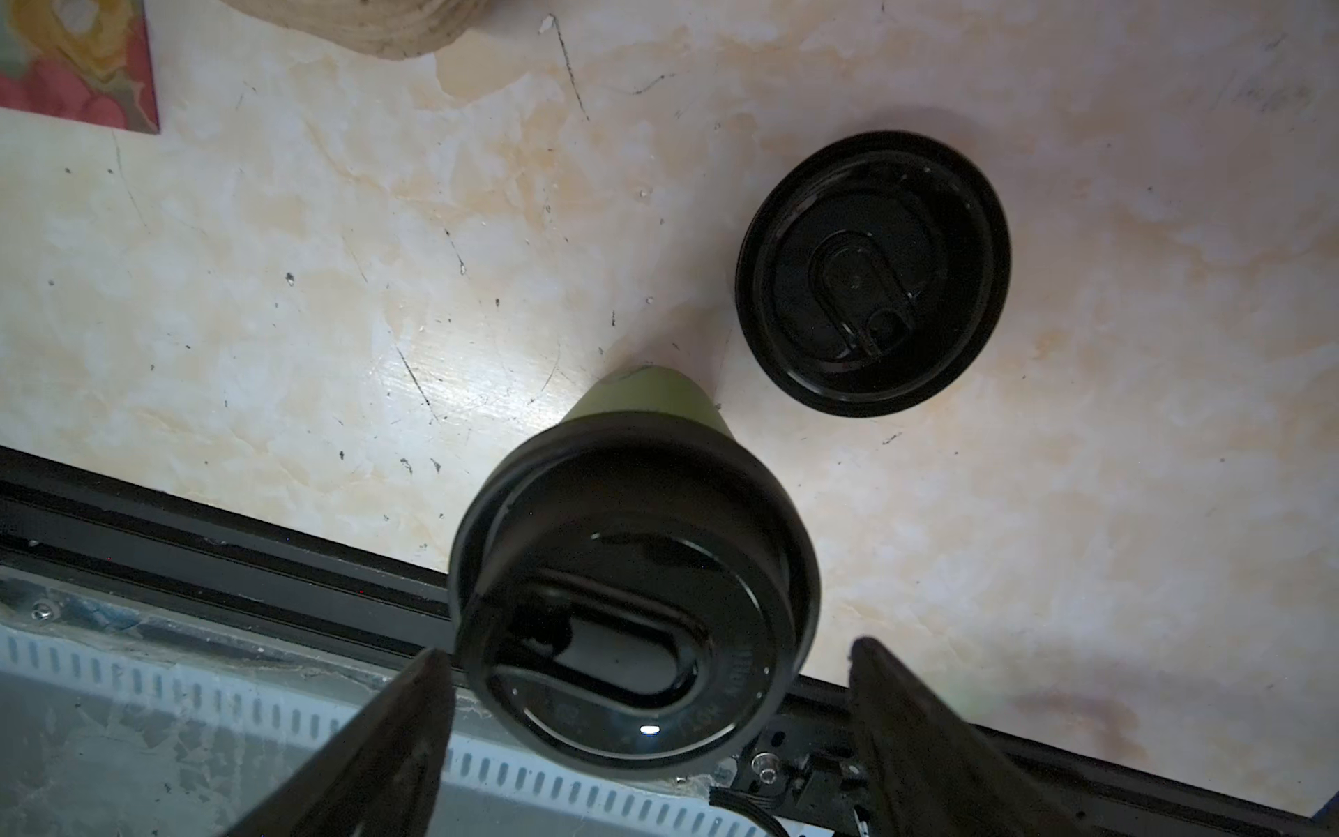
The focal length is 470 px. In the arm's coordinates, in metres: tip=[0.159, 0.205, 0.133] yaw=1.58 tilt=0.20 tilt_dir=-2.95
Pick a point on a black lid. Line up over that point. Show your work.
Black lid: pixel (630, 616)
Where the gripper would land: (657, 650)
Error right in the image ≈ -0.006 m
Error up in the image ≈ 0.008 m
Image right, in the arm's axes = (cos(yaw), sin(yaw)) = (cos(1.58), sin(1.58)) = (-0.009, 1.000)
Image up, in the arm's axes = (-sin(yaw), cos(yaw)) = (-1.000, -0.009)
Move = error right × image right + error up × image up = -0.006 × (-0.009, 1.000) + 0.008 × (-1.000, -0.009) = (-0.008, -0.006) m
Target = tip + move = (0.159, 0.205) + (-0.008, -0.006) = (0.151, 0.199) m
Length of the move = √((-0.008)² + (-0.006)²) = 0.010 m
Lined up to begin with (within 0.02 m)? 0.010 < 0.02, so yes
